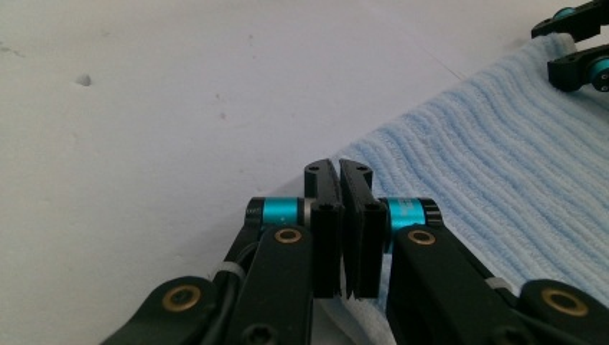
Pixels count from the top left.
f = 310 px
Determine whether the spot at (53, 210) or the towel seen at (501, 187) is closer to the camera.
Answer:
spot at (53, 210)
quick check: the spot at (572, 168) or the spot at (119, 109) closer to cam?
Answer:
spot at (119, 109)
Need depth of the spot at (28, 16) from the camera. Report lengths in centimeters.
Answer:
14.4
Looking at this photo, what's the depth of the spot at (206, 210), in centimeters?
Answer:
11.1
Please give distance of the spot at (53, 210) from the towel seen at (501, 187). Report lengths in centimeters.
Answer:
17.8
